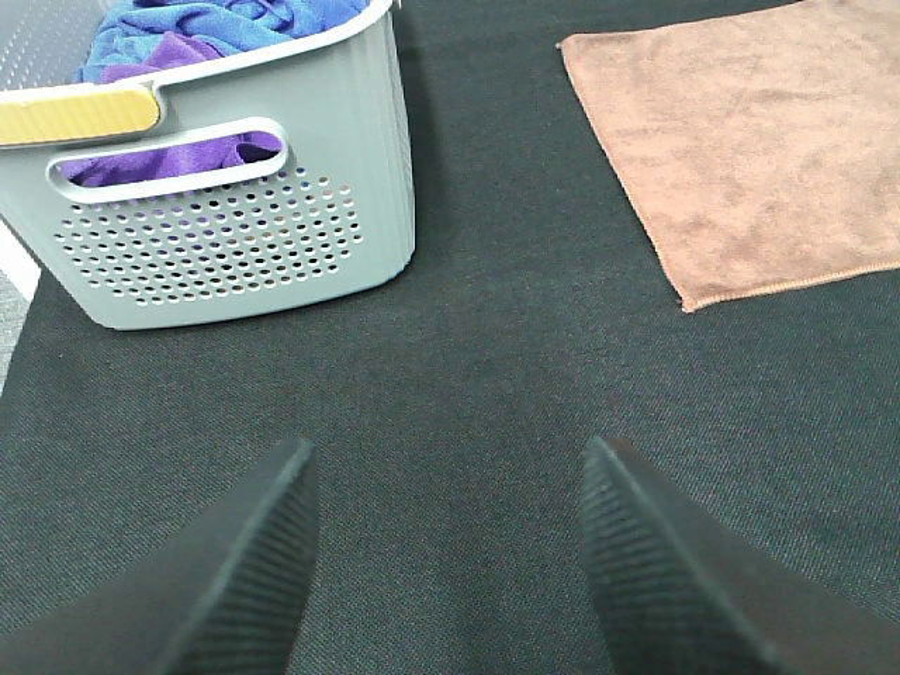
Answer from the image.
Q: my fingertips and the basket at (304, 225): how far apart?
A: 30.9 centimetres from the fingertips.
